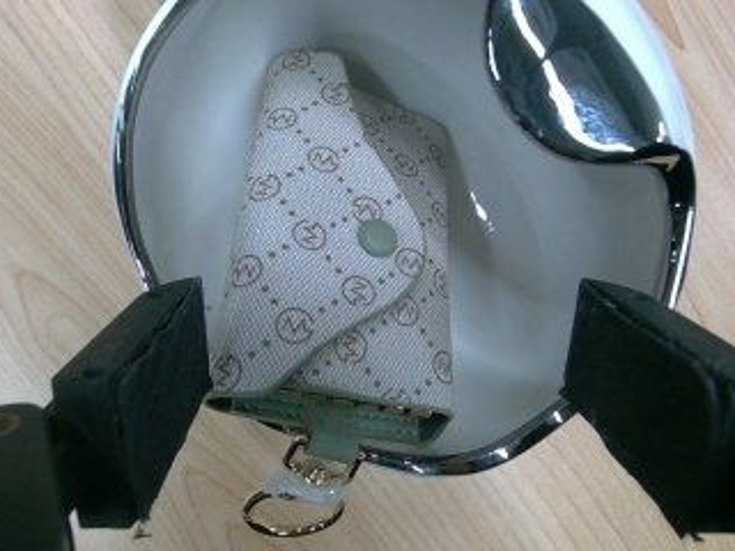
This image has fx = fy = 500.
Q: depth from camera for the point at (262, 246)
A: 0.099 m
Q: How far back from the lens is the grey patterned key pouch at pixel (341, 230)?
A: 0.106 m
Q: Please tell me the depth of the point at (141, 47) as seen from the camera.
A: 0.101 m
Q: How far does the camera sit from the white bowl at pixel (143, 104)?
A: 0.107 m
